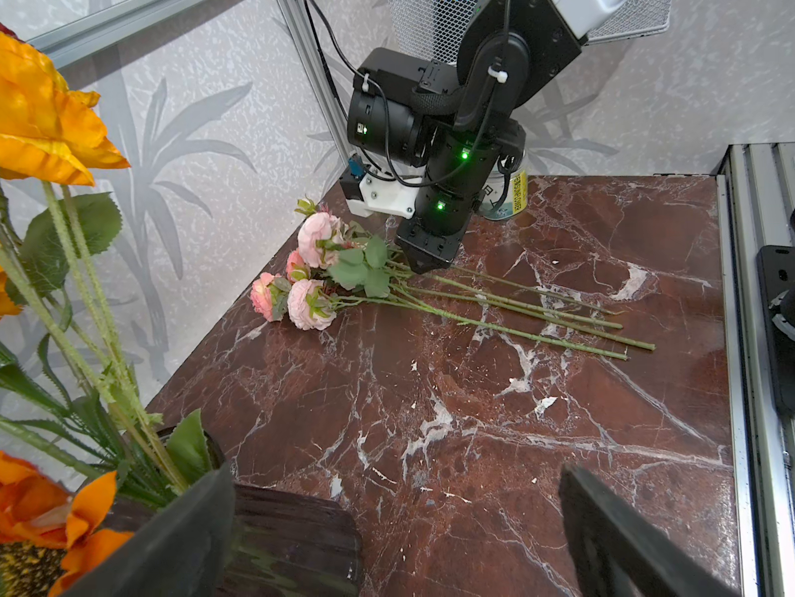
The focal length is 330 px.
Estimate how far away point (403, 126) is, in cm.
27.0
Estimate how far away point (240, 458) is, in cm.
42.7
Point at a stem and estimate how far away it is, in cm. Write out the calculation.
Location: (525, 305)
Edges: (438, 281), (619, 328)
Apparent size = sqrt((619 - 438)^2 + (328 - 281)^2) = 187 px
Physical size ≈ 23.9 cm
Distance = focal length * physical size / apparent size = 330 * 23.9 / 187 = 42.2 cm
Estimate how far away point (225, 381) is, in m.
0.517
